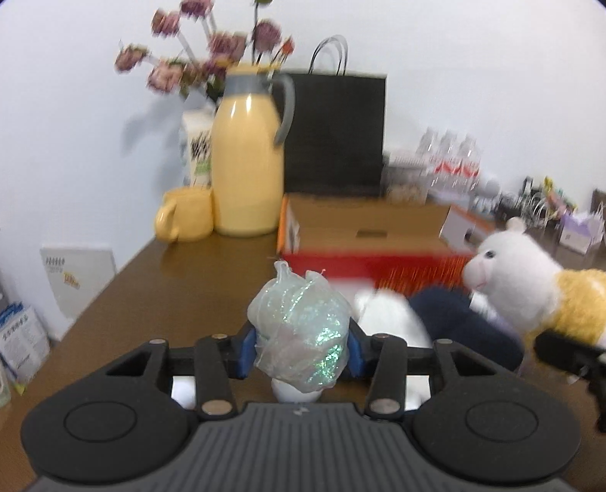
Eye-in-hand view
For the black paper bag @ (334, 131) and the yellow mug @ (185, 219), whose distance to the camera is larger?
The black paper bag.
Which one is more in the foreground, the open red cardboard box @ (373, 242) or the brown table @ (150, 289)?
Should be the brown table.
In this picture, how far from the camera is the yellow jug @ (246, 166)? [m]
0.472m or so.
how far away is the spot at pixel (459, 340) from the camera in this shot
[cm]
About 21.7cm.
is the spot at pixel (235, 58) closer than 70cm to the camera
Yes
